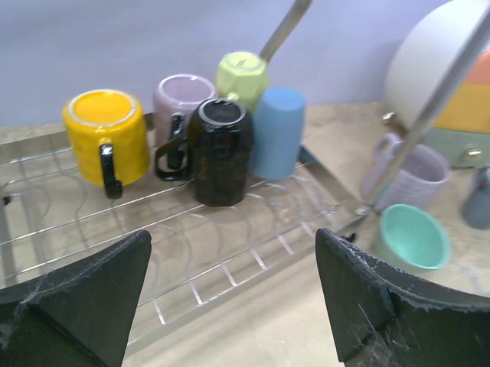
How close are the fingertips to the lilac cup at (431, 170), distance-wise?
[A] 0.250 m
[B] 0.713 m
[C] 0.423 m
[D] 0.148 m
C
How far in front of the tool tip does the teal cup at (412, 241) sit along the gripper's pointing direction, ignoring sideways offset?
[A] 0.136 m
[B] 0.085 m
A
How far should you strafe to line up with the yellow cup at (104, 120)?
[A] 0.143 m left
[B] 0.143 m right
A
Is the teal cup at (412, 241) left or right of the gripper, and by how much?
[A] 0.236 m left
[B] 0.236 m right
B
